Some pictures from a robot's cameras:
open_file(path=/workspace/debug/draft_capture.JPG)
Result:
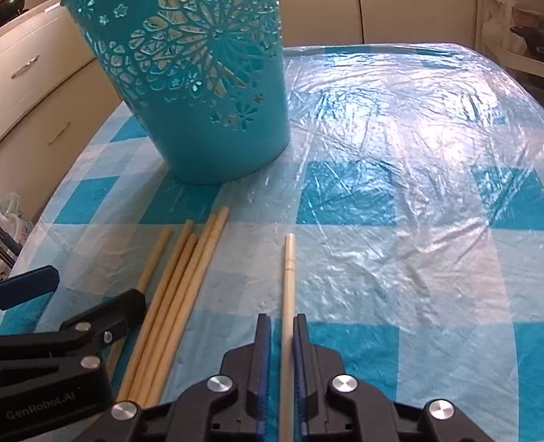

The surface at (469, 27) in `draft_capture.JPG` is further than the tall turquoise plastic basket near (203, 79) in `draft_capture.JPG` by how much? 519 millimetres
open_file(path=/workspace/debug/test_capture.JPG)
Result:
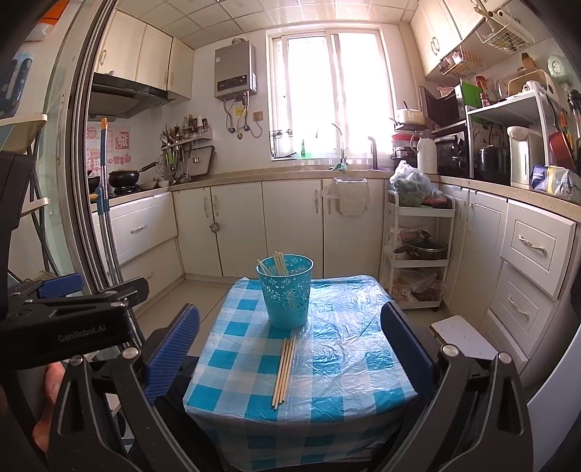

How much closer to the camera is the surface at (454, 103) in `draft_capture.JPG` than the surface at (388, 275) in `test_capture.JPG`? 933 millimetres
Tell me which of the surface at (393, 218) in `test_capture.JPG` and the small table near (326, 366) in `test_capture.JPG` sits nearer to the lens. The small table near (326, 366) in `test_capture.JPG`
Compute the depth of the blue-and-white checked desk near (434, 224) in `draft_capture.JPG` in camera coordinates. 150 millimetres
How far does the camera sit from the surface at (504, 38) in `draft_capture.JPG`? 494 millimetres
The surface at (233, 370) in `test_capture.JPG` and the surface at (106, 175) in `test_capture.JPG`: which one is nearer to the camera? The surface at (233, 370) in `test_capture.JPG`
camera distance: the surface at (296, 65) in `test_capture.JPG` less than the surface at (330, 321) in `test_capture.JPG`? No
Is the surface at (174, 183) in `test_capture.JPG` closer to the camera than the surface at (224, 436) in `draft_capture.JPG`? No
